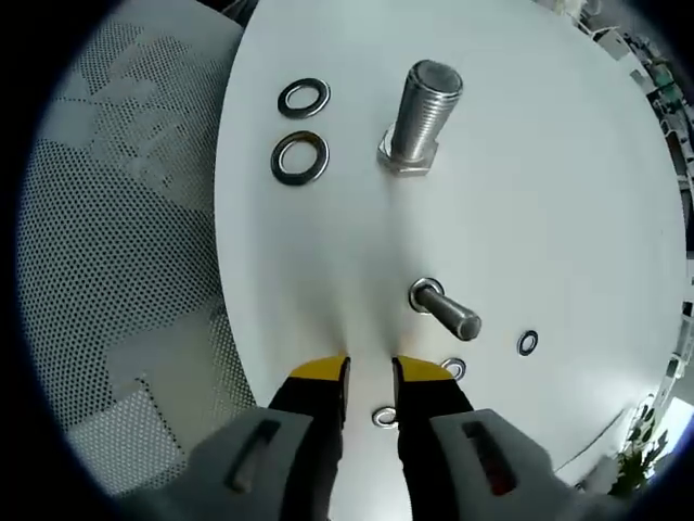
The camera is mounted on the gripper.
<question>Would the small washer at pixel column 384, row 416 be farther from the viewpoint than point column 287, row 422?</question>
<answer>Yes</answer>
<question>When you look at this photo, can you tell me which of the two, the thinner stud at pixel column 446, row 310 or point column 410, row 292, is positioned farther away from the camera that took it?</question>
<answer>point column 410, row 292</answer>
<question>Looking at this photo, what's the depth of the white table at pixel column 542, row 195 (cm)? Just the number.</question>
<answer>12.0</answer>
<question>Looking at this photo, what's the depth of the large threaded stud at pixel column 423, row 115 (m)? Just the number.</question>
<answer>0.068</answer>
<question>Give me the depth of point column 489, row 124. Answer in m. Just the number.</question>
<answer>0.119</answer>
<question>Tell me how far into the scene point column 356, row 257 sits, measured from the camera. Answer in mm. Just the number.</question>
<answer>122</answer>
